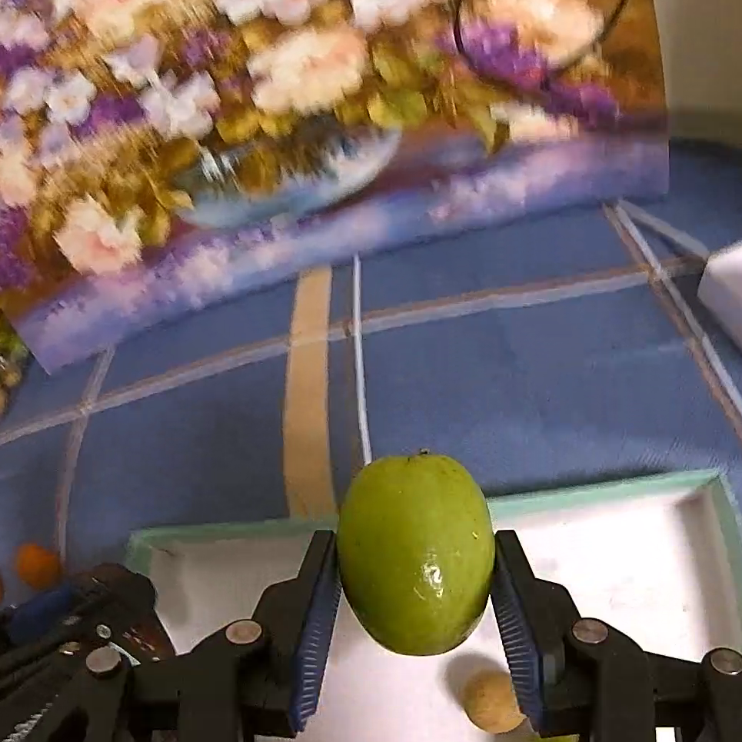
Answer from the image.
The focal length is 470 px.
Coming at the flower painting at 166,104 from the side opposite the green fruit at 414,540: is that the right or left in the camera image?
left
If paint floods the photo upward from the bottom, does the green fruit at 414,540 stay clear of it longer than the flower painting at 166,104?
no
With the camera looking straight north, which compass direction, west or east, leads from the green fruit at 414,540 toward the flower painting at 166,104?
west
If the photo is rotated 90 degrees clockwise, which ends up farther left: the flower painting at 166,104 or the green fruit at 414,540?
the green fruit
